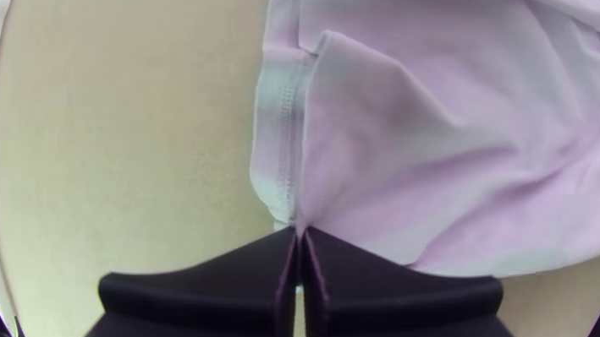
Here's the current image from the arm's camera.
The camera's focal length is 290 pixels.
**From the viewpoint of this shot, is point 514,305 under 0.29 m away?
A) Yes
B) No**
A)

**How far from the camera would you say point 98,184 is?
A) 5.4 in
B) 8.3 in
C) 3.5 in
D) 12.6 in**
A)

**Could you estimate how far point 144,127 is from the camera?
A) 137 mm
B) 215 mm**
A)

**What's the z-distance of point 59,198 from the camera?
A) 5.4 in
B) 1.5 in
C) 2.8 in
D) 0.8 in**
A)

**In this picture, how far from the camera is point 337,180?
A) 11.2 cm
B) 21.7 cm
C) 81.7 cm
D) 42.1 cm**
A)

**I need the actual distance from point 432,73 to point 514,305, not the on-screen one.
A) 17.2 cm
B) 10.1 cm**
A)

